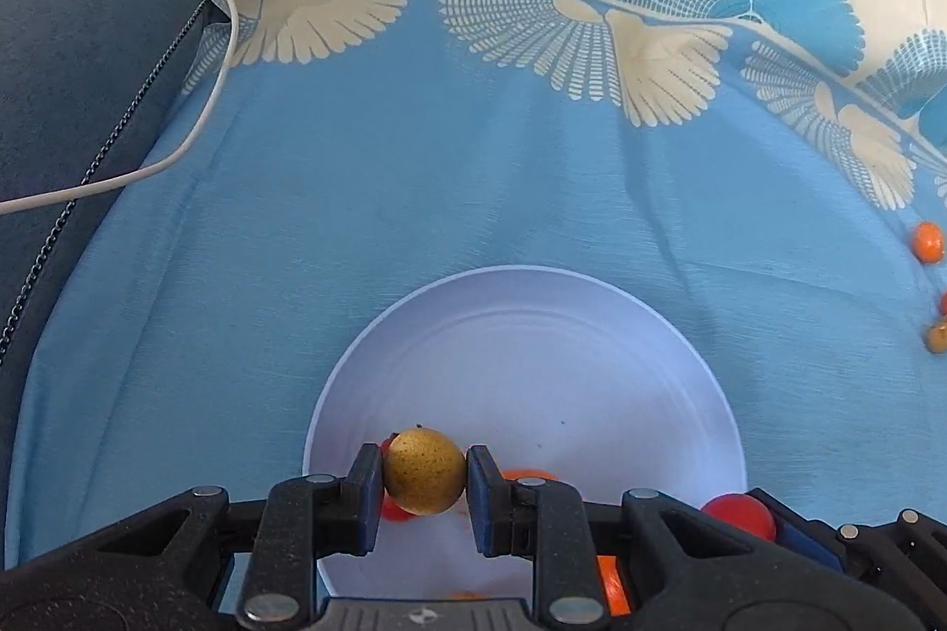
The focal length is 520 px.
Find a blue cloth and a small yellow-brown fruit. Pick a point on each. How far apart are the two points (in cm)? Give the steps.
Blue cloth: pixel (442, 180), depth: about 28.3 cm
Small yellow-brown fruit: pixel (426, 471), depth: about 12.9 cm
Difference across the image: about 12.1 cm
Depth difference = 28.3 - 12.9 = 15.4 cm
Distance = sqrt(difference across the image^2 + depth difference^2) = sqrt(12.1^2 + 15.4^2) = 19.6 cm
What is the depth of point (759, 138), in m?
0.331
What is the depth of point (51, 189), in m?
0.205
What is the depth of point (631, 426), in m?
0.225
